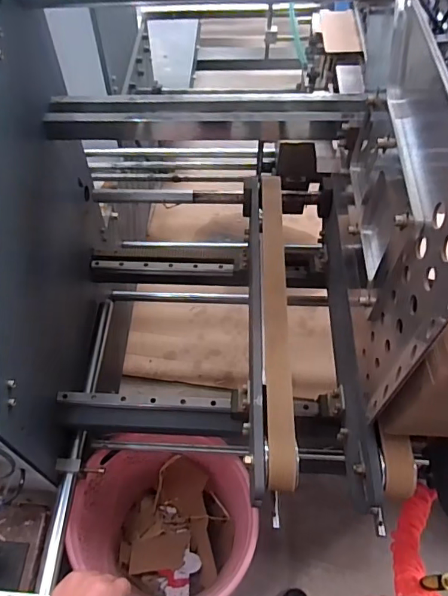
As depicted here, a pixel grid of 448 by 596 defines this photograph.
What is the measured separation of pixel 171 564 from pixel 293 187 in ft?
3.27

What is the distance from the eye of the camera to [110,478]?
1.07m

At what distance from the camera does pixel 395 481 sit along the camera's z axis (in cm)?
64.1

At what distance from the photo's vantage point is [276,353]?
2.542ft

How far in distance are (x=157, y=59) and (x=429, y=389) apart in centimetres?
206.0

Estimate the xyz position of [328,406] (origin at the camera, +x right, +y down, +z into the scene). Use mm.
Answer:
(193, 203, 840)

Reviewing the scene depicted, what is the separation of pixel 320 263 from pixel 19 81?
0.67 meters

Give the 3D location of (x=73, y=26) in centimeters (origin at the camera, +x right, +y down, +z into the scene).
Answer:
(-35.3, -62.8, 110.0)

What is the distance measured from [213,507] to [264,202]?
0.79 m

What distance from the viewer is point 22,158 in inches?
29.37

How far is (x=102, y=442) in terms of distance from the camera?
0.97m

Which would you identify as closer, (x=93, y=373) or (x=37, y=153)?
(x=37, y=153)

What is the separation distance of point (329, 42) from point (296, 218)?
639mm

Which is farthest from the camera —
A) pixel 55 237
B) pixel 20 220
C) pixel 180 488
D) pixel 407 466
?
pixel 180 488

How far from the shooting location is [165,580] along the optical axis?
3.477ft

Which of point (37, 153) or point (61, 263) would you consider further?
point (61, 263)

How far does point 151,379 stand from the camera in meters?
1.55

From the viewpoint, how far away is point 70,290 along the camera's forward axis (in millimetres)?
991

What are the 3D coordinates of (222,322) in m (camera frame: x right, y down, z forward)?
(-0.006, 0.093, 1.637)

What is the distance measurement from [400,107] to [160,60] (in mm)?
1800

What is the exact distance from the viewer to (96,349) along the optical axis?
106.9 cm

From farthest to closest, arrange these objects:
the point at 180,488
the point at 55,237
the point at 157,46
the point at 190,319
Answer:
the point at 157,46
the point at 190,319
the point at 180,488
the point at 55,237

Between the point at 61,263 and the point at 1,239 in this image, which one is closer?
the point at 1,239
